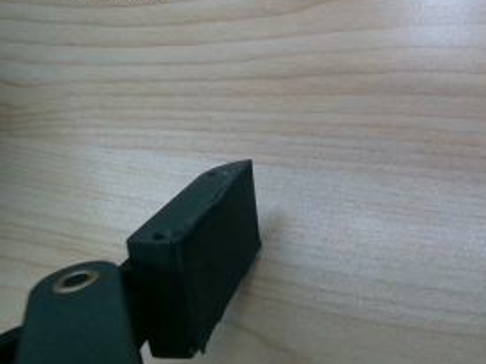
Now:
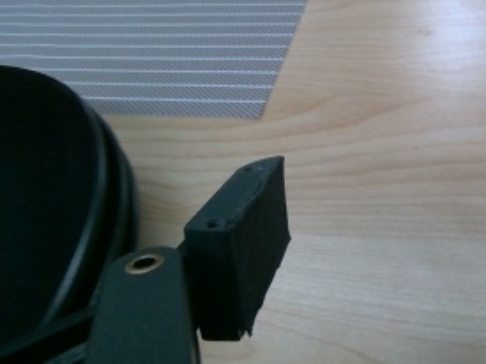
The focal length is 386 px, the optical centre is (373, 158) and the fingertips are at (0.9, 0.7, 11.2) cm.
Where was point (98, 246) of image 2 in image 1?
out of view
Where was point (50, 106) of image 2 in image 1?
out of view
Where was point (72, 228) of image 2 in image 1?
out of view
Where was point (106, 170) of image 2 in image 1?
out of view
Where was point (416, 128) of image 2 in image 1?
[379, 22]
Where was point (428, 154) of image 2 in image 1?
[393, 58]
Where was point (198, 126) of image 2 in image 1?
[71, 2]
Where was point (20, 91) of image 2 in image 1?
out of view
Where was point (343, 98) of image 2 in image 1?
out of view
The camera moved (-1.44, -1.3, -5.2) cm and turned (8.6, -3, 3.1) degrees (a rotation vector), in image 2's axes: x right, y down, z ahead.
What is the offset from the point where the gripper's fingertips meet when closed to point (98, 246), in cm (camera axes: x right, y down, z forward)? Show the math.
In image 1: out of view, so can't triangulate
Depth ≈ 12.5 cm
Right of the camera = (x − centre x) × depth ÷ focal length = (98 − 373) × 12.5 ÷ 386 = -8.9 cm
Down from the camera = (y − centre y) × depth ÷ focal length = (246 − 158) × 12.5 ÷ 386 = 2.8 cm
From the fingertips = (right, down, depth) − fingertips = (-8.9, 2.8, 12.5) − (0.9, 0.7, 11.2) = (-9.8, 2.1, 1.3) cm
Between the fingers? no
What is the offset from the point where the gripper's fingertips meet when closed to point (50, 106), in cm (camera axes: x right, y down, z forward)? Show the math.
In image 1: out of view, so can't triangulate
Depth ≈ 16.1 cm
Right of the camera ≈ -13.7 cm
Down from the camera ≈ -2.2 cm
From the fingertips = (right, down, depth) − fingertips = (-13.7, -2.2, 16.1) − (0.9, 0.7, 11.2) = (-14.6, -2.9, 4.9) cm
Between the fingers? no
